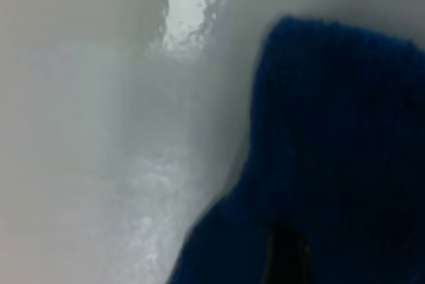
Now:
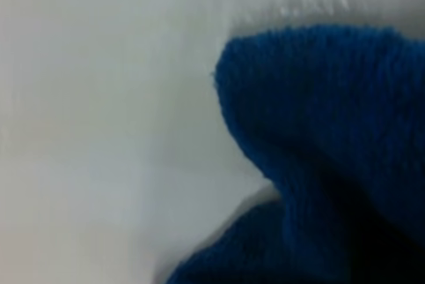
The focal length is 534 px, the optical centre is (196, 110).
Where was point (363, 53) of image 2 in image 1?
moved
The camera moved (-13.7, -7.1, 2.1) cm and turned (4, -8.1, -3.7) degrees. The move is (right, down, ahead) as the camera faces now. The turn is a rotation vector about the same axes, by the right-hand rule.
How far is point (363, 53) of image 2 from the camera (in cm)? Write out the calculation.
Same point in image 1: it moved, so can't triangulate
Depth: about 11.4 cm
